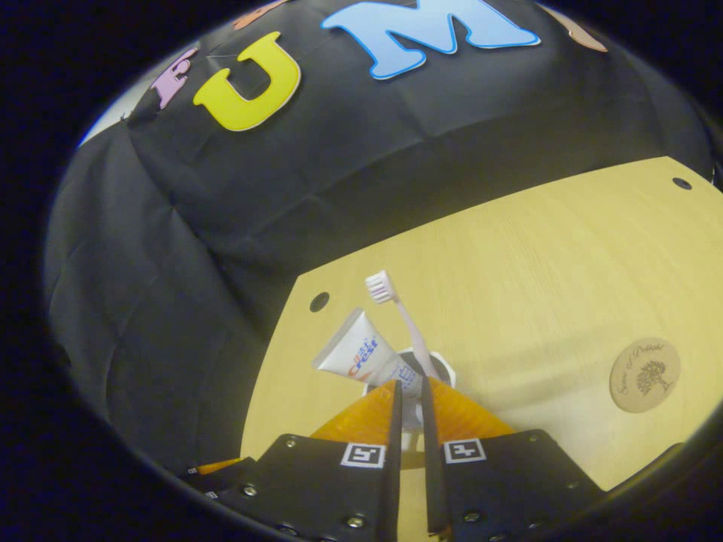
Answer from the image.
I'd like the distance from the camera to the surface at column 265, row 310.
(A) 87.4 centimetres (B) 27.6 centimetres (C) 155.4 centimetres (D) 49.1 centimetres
A
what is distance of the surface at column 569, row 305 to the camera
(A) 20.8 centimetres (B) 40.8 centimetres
A
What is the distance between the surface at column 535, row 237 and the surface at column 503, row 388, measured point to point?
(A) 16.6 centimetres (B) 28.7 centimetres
B
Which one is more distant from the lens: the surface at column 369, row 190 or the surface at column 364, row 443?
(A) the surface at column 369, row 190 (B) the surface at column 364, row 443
A
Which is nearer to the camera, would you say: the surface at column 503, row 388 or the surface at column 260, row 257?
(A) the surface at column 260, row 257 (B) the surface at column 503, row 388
B
